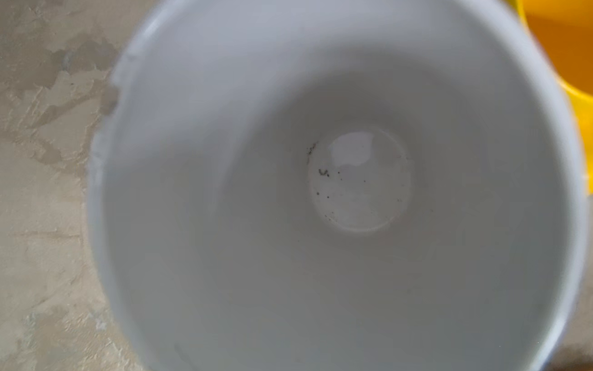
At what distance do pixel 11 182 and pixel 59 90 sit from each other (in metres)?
0.058

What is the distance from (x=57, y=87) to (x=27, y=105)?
19mm

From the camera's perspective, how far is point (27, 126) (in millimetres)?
203

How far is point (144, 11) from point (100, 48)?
0.034 m

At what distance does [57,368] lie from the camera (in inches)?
7.63

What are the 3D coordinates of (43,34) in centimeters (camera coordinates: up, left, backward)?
(8.3, 14.9, -20.7)

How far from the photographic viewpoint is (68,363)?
0.637 ft

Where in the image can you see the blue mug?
[338, 271]

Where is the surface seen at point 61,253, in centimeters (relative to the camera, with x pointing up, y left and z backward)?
(-3.9, 13.8, -19.8)

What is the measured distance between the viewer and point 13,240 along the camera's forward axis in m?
0.199

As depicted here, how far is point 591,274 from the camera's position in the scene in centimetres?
20.0

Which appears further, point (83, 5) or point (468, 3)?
point (83, 5)

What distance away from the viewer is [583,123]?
12.1 cm

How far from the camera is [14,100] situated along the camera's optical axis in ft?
0.669

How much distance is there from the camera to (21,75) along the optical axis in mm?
205
